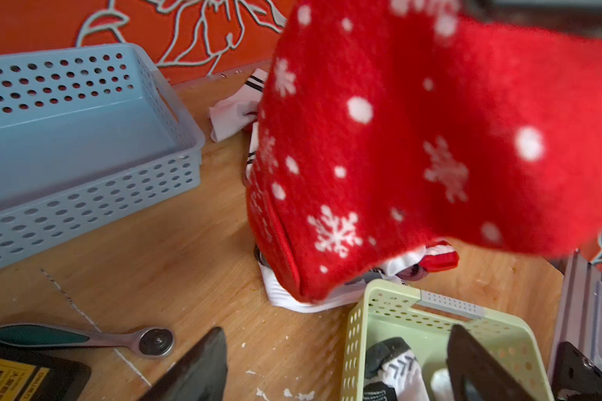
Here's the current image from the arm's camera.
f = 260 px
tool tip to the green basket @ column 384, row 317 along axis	16 cm
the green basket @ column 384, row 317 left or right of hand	right
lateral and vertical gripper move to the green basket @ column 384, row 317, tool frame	right by 6 cm and down by 19 cm
